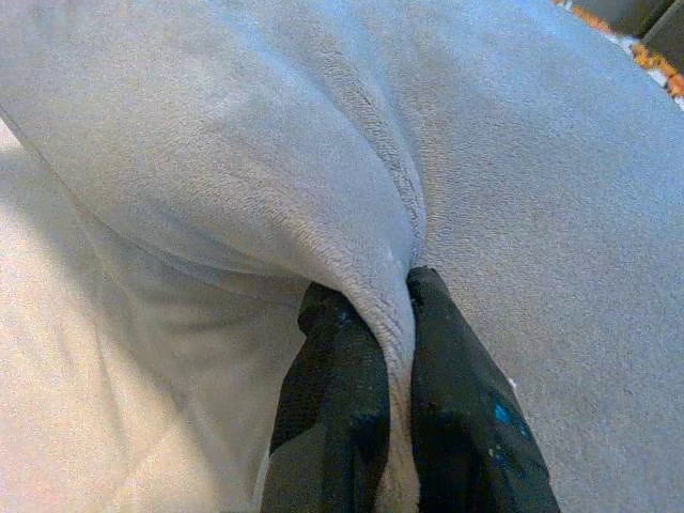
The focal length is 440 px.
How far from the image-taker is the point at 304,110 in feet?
0.295

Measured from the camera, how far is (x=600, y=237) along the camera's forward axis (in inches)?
4.24

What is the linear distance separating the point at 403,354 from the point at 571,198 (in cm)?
7.4

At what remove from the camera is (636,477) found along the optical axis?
86mm

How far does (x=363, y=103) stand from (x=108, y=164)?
6.0cm

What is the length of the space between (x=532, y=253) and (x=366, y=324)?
0.187ft

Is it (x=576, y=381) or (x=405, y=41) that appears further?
(x=405, y=41)

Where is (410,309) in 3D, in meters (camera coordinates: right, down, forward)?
(0.011, 0.008, 0.071)

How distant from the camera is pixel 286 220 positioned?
7.4cm

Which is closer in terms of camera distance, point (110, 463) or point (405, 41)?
point (405, 41)

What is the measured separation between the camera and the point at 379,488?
6.4 cm

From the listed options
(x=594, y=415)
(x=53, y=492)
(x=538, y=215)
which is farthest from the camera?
(x=53, y=492)

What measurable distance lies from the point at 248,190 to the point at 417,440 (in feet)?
0.163

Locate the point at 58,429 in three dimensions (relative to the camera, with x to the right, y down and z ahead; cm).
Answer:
(-13.8, 8.1, 21.4)

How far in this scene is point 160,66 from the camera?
10.2 centimetres

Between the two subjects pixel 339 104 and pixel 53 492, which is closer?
pixel 339 104

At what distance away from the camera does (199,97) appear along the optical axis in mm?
92

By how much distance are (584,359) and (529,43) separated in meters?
0.094

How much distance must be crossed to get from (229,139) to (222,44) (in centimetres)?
3.8

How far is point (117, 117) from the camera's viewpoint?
3.94 inches

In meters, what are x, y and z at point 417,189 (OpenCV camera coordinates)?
(0.017, -0.016, 0.101)

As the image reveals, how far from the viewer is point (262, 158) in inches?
3.15

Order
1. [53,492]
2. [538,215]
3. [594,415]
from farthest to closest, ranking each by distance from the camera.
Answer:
[53,492]
[538,215]
[594,415]
